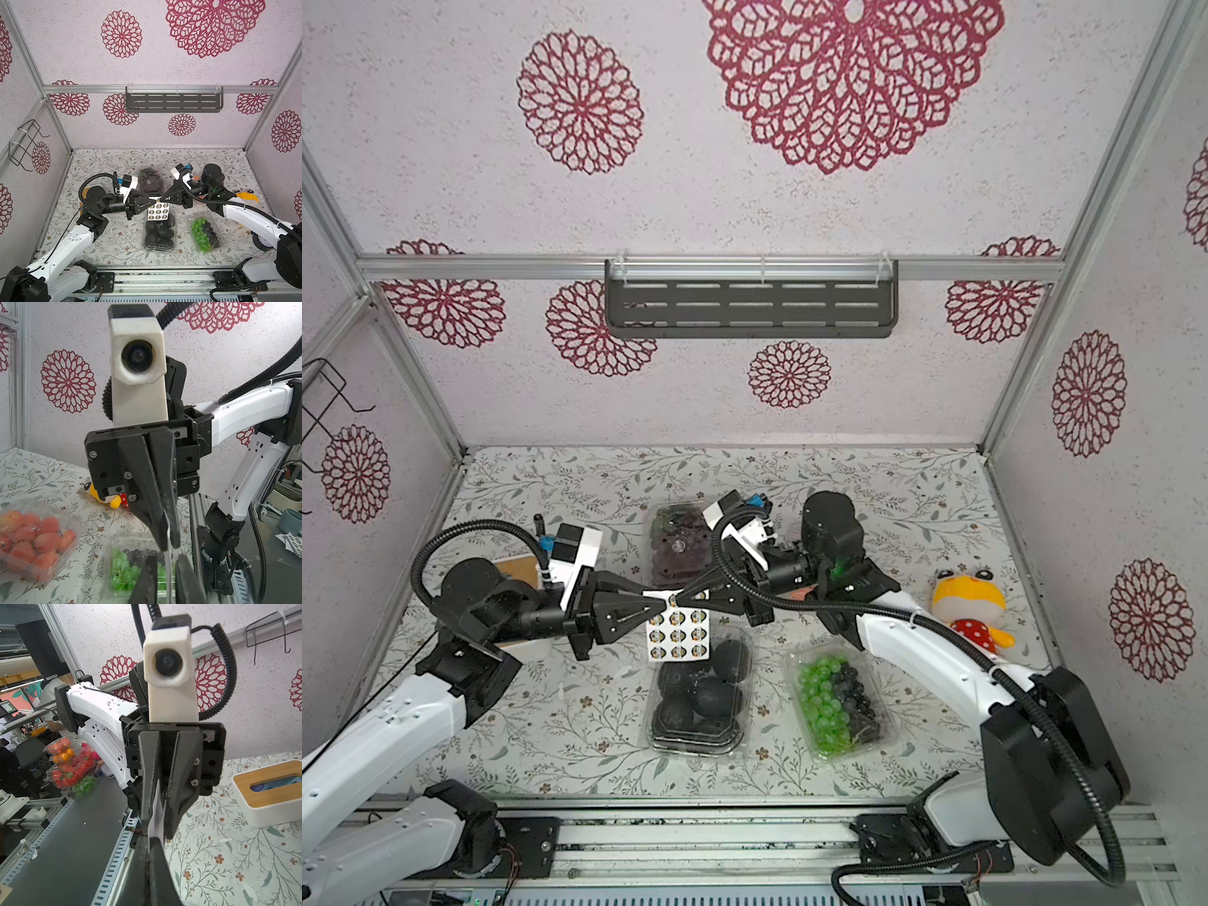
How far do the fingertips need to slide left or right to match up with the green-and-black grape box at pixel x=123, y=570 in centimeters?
9.1 cm left
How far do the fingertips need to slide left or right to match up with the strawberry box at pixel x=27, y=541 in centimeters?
27.5 cm left
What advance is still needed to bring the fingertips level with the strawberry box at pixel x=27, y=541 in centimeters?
19.4 cm
